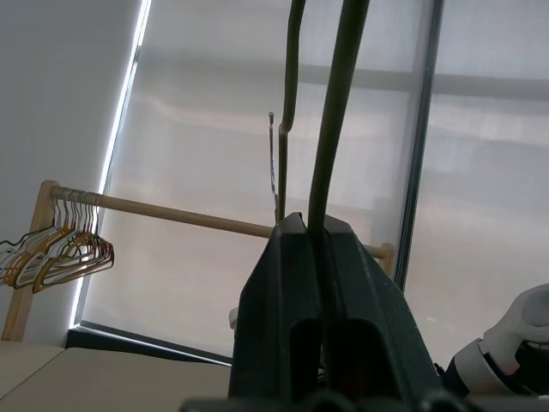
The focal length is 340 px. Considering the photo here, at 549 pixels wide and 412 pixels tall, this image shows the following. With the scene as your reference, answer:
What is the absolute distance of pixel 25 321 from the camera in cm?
68.4

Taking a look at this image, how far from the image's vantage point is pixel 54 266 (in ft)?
2.039

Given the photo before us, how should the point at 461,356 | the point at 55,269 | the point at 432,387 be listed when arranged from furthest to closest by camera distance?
the point at 55,269 → the point at 461,356 → the point at 432,387

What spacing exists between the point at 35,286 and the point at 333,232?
662mm

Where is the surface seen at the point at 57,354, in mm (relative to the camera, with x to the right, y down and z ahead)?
(-425, 291, 652)

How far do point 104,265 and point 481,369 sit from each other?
31.22 inches

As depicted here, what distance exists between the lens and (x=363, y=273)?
0.068 meters

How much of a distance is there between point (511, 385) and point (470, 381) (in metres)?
0.036

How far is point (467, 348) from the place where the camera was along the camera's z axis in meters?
0.347

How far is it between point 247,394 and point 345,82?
59 mm

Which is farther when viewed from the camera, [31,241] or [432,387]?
[31,241]

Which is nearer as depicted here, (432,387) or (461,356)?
(432,387)

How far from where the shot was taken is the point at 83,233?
72.5cm

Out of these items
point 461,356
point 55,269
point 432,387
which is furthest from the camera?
point 55,269

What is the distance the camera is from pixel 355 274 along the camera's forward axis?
0.067 meters

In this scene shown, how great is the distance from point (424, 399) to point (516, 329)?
1.039 ft

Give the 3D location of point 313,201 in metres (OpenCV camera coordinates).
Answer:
(0.009, -0.001, 0.079)

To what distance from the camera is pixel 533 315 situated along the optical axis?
0.285 metres

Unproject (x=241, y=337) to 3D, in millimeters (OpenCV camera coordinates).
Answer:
(-6, 25, 65)

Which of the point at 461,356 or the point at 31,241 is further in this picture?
the point at 31,241

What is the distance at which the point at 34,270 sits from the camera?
0.583 meters

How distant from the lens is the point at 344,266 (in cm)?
6.8

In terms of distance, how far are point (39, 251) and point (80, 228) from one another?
0.384ft
